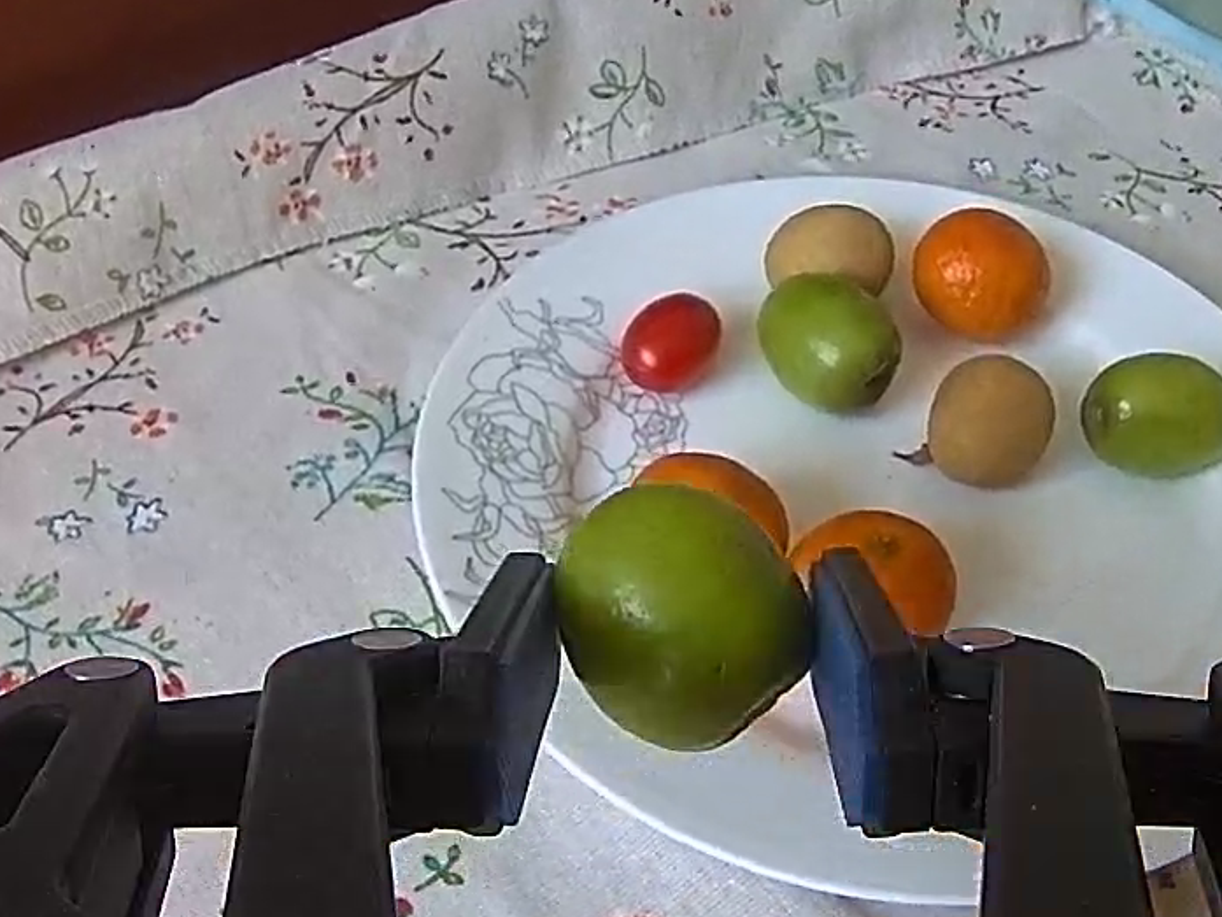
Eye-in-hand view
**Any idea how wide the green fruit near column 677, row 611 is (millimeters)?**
approx. 27mm

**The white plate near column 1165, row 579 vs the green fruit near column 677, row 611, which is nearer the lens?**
the green fruit

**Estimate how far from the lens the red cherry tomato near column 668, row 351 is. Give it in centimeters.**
approx. 28.4cm

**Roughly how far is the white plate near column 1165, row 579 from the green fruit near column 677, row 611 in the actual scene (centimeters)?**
approx. 15.7cm

